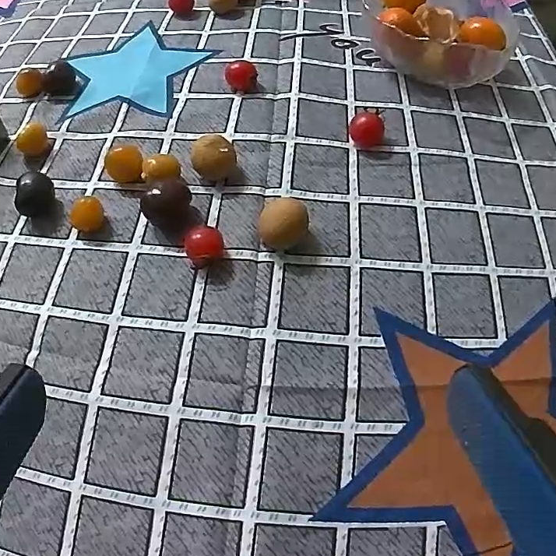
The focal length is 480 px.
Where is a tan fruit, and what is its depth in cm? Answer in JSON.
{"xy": [284, 223], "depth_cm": 23.6}
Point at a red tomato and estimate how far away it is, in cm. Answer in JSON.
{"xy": [204, 244], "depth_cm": 23.7}
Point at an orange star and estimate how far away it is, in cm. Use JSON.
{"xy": [427, 449], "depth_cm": 18.5}
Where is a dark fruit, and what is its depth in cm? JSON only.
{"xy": [165, 199], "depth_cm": 24.8}
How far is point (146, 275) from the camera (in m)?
0.243
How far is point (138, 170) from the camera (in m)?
0.273
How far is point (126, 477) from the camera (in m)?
0.185
